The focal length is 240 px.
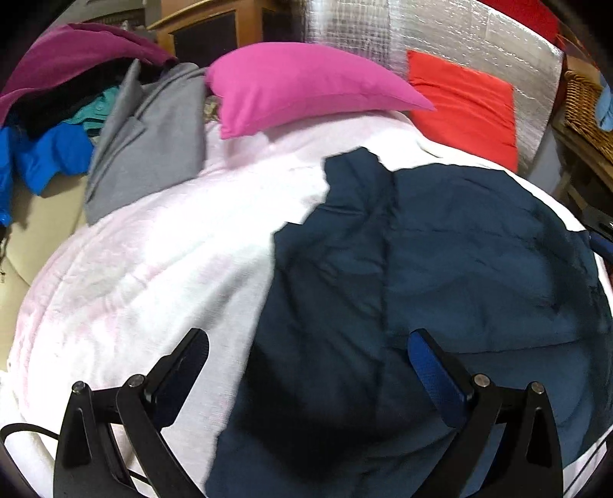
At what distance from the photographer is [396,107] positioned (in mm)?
355

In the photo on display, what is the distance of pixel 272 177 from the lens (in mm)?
347

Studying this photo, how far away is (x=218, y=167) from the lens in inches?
15.65

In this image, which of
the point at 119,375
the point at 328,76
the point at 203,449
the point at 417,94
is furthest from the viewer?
the point at 417,94

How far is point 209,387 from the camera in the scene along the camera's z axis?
5.62 inches

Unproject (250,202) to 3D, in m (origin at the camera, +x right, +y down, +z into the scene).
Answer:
(-0.073, -0.078, 0.294)

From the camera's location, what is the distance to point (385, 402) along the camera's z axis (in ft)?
0.383

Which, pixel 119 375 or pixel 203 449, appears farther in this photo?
pixel 119 375

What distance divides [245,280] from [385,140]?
13.84 inches

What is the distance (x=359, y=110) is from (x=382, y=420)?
447mm

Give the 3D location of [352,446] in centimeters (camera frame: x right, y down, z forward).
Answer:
(2.7, 10.8, 10.6)

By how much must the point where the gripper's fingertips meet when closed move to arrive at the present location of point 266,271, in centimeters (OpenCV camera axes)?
(-3.6, -2.6, 8.0)

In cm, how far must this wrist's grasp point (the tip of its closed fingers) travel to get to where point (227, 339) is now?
7.6

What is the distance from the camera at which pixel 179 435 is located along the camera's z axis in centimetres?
11.6

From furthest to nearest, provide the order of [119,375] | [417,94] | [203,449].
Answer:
[417,94] → [119,375] → [203,449]

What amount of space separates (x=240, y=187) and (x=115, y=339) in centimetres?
26.5

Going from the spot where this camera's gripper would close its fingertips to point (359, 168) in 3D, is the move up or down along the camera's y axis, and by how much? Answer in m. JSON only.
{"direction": "up", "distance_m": 0.127}

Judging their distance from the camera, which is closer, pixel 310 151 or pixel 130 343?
pixel 130 343

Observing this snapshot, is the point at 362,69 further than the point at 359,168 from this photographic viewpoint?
Yes

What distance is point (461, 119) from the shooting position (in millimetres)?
482

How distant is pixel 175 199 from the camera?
331 millimetres

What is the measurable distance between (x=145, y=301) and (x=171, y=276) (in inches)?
1.56

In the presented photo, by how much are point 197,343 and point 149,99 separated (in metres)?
0.568

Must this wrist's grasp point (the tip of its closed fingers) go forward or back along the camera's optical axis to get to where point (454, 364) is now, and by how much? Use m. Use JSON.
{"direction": "back", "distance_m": 0.059}

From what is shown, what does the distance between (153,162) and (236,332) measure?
37.3cm

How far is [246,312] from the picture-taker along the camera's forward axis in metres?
0.183

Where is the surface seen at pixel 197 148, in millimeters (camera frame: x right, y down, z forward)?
(-211, -224, 385)
